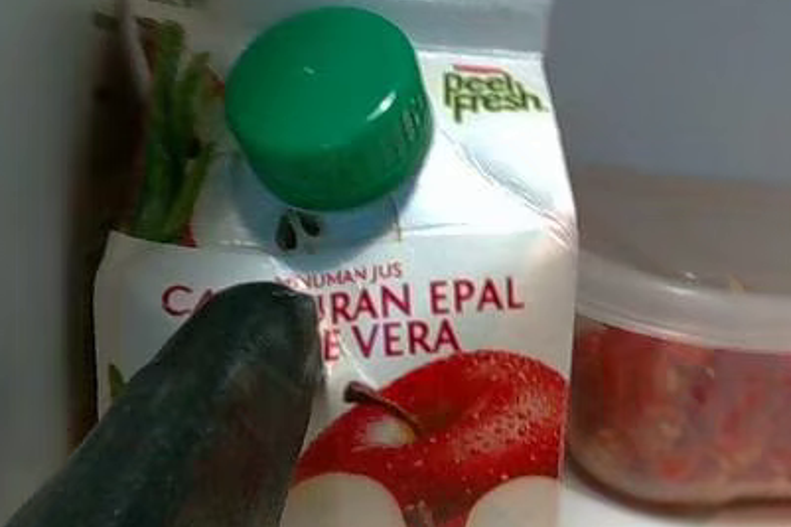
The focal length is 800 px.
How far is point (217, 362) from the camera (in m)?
0.07
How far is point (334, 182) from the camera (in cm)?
9.6
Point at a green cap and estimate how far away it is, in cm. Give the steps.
Position in the image: (326, 107)
Edge pixels: (288, 21), (376, 197)
Size in pixels = √((376 - 288)² + (197 - 21)²) = 197 px
True size ≈ 2.4 cm
Depth = focal length · true size / size in pixels = 800 · 2.4 / 197 = 9.7 cm
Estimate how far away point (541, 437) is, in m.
0.11
